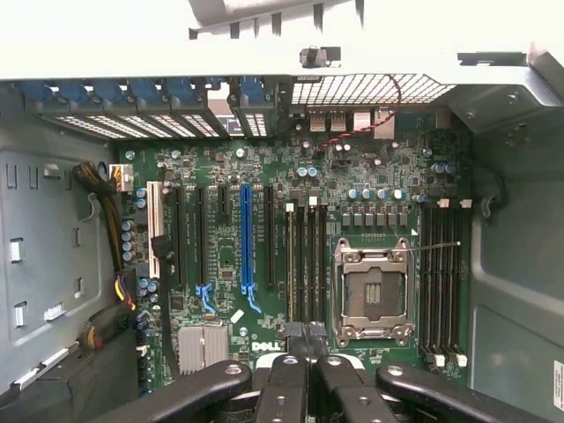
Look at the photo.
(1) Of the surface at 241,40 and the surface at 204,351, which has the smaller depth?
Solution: Closer: the surface at 241,40
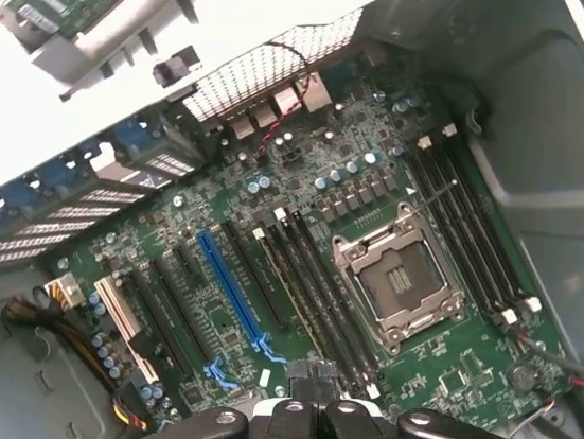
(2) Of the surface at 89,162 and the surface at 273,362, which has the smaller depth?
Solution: Closer: the surface at 89,162
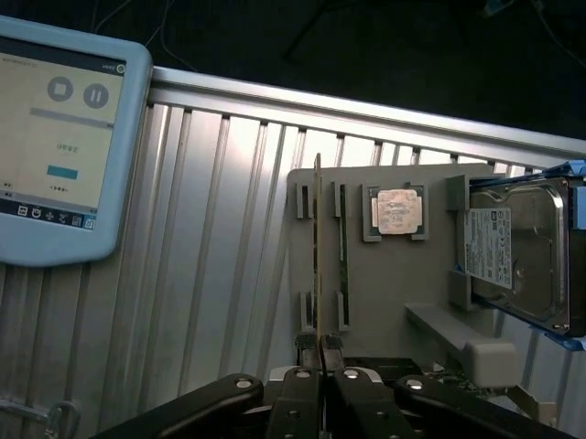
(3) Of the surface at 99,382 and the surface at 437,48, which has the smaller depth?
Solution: Closer: the surface at 99,382
